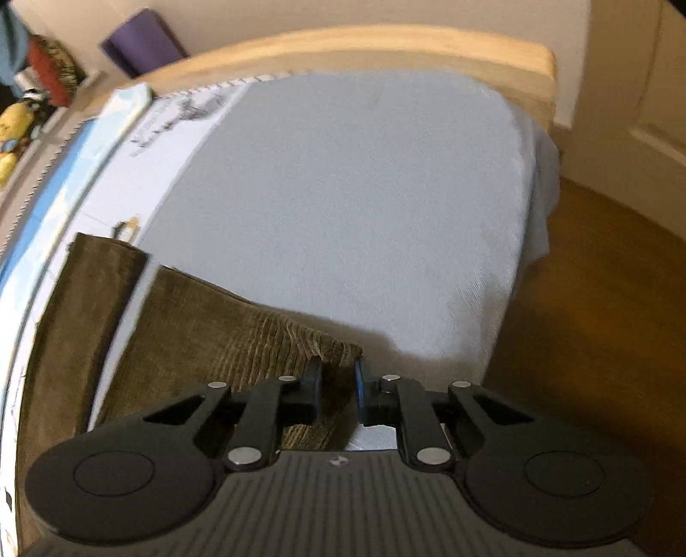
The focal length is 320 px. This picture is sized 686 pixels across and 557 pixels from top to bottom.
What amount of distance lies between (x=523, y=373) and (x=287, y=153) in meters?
0.561

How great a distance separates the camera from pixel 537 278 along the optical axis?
0.590 metres

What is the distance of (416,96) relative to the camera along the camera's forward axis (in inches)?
10.99

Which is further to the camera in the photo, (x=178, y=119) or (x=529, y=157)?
(x=178, y=119)

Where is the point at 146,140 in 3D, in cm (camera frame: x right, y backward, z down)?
(-34.3, -46.0, -26.3)

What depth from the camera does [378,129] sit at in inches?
10.95

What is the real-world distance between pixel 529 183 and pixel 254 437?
254 millimetres

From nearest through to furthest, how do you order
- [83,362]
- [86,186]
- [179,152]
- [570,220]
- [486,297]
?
[486,297] < [83,362] < [179,152] < [86,186] < [570,220]

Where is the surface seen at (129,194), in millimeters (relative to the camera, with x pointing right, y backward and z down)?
(-317, -399, -140)

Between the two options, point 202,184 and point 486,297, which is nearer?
point 486,297

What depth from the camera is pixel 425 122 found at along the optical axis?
0.863 ft

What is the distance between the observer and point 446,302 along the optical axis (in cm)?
20.0

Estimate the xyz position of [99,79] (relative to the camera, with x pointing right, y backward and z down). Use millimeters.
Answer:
(-981, -829, -853)

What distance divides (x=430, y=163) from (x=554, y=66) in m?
0.188

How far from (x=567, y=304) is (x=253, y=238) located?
0.628 meters

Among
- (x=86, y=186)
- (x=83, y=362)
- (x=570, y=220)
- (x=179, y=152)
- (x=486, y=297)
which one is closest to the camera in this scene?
(x=486, y=297)

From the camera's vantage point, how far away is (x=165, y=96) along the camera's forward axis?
53.1 centimetres

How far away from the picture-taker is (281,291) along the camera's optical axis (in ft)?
0.793

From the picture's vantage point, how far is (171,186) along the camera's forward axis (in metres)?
0.360

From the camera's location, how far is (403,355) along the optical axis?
0.195 meters

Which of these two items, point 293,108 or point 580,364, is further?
point 580,364

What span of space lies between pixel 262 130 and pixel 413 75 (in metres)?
0.186

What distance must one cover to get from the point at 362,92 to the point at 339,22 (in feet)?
1.802
